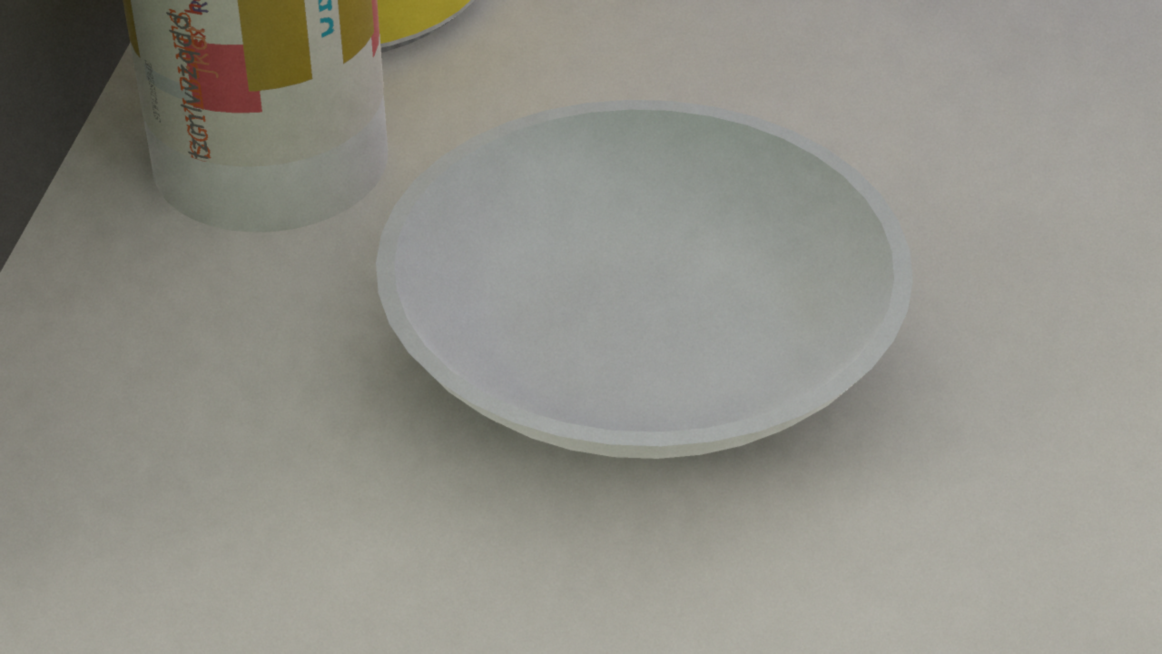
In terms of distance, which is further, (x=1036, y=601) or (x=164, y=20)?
(x=164, y=20)

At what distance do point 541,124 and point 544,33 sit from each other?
6.1 centimetres

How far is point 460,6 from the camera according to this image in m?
0.426

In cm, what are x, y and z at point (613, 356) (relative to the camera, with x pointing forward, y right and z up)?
(35.1, 0.5, -0.5)

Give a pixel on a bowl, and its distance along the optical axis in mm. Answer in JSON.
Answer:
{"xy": [644, 276], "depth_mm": 366}

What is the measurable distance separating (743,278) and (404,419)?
0.214 ft

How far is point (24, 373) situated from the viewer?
0.353m

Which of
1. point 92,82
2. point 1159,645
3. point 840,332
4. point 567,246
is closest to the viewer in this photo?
point 1159,645

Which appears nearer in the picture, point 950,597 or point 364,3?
point 950,597

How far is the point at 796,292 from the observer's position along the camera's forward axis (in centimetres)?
36.1

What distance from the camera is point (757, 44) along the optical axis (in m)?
0.426

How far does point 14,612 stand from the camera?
31.4 cm

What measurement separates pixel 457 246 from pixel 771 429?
0.073 m

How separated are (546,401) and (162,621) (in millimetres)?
71

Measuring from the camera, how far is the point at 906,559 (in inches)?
12.69

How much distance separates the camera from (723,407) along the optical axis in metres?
0.341

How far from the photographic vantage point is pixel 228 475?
0.336 metres

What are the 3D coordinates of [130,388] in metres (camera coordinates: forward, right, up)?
(0.351, -0.075, -0.010)
